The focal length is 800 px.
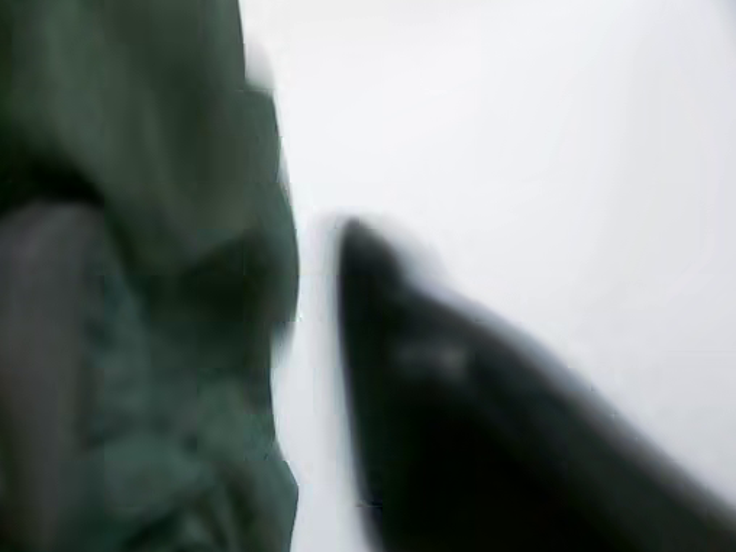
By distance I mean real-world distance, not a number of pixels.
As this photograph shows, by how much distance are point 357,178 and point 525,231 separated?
9.3cm

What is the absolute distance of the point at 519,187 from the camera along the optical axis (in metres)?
0.355

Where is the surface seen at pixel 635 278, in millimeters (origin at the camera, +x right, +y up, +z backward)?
(123, -3, -415)

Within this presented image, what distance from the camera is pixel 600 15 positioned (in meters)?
0.362

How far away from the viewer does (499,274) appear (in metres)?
0.358

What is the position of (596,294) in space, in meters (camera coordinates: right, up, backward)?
(0.102, -0.010, -0.401)

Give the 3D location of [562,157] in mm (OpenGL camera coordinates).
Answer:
(79, 49, -366)

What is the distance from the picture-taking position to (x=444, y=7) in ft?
1.023

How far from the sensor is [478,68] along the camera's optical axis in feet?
1.075

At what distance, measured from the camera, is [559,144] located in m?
0.363

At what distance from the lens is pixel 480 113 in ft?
1.094

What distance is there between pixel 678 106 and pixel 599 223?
66 mm

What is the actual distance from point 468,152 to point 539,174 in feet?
0.137

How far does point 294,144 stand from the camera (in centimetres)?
28.3

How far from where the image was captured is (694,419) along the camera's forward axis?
18.70 inches
